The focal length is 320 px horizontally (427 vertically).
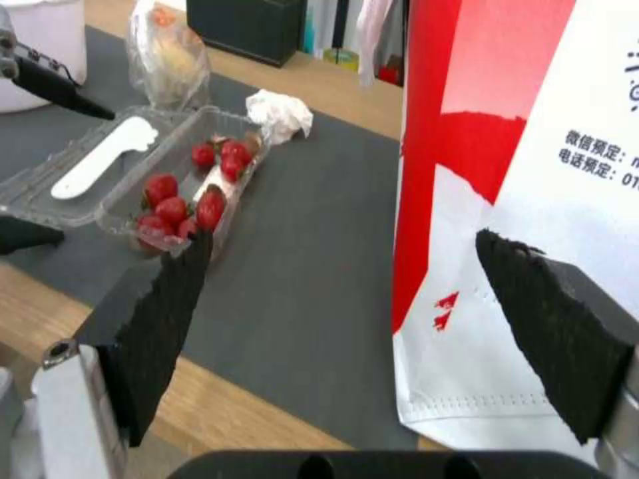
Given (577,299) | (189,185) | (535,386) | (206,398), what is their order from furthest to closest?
(189,185) > (206,398) > (535,386) > (577,299)

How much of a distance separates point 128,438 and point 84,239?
259mm

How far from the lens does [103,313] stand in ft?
0.26

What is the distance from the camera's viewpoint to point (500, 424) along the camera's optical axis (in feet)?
0.62

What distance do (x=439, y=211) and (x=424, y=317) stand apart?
0.05m

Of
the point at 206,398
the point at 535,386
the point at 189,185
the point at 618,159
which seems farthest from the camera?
the point at 189,185

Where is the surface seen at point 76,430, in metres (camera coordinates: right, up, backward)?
(-0.045, -0.026, -0.058)

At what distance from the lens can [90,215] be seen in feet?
0.90

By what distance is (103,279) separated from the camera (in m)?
0.26

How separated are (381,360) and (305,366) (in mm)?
62

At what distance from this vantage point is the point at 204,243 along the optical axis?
0.12 meters

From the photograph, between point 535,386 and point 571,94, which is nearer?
point 571,94

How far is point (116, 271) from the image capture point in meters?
0.26

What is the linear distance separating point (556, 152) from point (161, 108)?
448 millimetres

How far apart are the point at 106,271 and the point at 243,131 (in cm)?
21.0

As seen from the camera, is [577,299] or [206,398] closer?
[577,299]

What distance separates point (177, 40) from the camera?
1.377 feet

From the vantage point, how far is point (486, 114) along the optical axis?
156 millimetres

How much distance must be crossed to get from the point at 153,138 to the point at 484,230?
15.00 inches

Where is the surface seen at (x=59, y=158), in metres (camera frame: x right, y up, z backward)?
(-0.275, 0.064, -0.335)

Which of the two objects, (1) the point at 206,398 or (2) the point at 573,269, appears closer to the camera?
(2) the point at 573,269

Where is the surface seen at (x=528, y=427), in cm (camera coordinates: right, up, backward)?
(12.0, -8.1, -18.3)

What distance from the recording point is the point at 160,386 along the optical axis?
88 millimetres
